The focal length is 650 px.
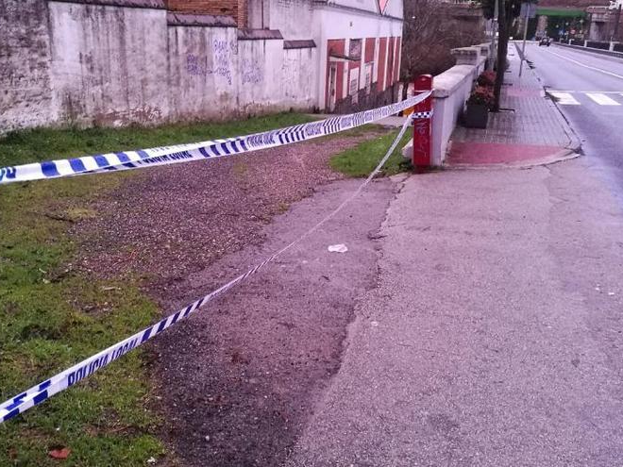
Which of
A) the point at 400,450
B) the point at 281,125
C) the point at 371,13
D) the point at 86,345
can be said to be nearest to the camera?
the point at 400,450

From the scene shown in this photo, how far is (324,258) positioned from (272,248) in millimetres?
616

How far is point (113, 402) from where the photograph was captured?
374cm

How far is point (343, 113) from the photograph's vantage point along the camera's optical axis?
69.4 ft

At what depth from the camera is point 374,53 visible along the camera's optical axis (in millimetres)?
26340

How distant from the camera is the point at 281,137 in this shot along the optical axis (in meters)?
4.80

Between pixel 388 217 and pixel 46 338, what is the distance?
168 inches

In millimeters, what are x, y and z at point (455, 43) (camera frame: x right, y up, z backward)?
(10080, 13295, -46041)

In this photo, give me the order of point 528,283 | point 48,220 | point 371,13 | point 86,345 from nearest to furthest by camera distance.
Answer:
point 86,345 < point 528,283 < point 48,220 < point 371,13

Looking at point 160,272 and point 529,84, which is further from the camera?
point 529,84

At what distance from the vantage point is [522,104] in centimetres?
1957

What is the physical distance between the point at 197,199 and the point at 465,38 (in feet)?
148

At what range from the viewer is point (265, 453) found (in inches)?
135

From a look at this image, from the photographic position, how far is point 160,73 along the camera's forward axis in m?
13.2

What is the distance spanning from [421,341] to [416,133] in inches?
223

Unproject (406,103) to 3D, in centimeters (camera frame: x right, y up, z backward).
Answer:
(129, 177, -891)

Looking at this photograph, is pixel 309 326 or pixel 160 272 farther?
pixel 160 272

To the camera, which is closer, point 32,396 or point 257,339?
point 32,396

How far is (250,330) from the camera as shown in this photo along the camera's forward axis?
476cm

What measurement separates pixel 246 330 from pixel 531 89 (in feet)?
74.7

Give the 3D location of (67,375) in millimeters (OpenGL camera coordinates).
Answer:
(-1023, -594, -2730)

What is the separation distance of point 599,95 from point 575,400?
22.1 metres

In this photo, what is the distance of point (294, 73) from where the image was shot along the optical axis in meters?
17.6
